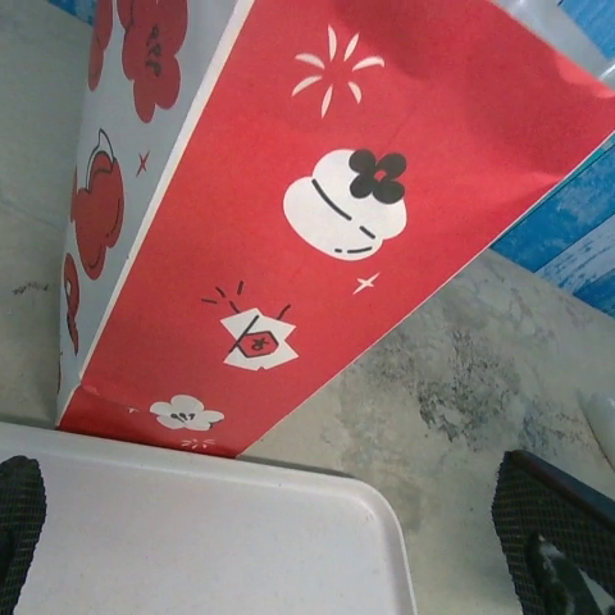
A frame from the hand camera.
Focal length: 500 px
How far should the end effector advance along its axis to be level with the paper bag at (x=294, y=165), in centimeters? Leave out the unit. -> 8.3
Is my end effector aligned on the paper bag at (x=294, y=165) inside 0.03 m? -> no
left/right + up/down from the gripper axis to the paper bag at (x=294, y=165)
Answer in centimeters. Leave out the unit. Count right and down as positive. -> (0.7, -4.3)
